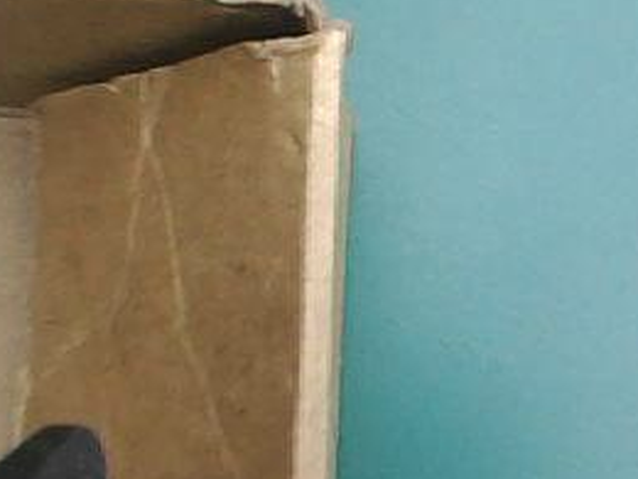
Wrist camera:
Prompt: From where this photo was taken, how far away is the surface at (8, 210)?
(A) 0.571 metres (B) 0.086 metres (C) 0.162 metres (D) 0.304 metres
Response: D

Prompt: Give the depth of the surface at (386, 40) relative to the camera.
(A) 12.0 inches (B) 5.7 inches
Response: A

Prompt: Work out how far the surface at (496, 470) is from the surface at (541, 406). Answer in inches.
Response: 0.7 inches

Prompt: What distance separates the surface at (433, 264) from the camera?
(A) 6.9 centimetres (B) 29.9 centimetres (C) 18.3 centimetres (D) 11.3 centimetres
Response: B

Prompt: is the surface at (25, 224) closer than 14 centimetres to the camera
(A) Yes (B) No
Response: B

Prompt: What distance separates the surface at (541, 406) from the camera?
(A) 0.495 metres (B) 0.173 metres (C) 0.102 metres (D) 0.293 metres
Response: D

